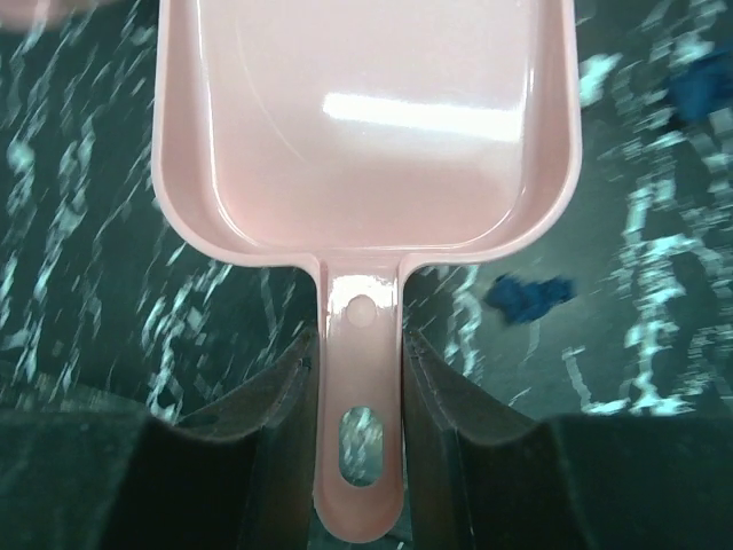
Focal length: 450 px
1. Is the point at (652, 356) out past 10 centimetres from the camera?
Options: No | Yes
Yes
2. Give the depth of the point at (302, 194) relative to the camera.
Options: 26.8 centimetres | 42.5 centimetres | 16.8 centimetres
16.8 centimetres
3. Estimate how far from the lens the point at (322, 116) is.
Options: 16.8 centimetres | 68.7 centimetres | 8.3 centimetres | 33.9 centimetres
16.8 centimetres
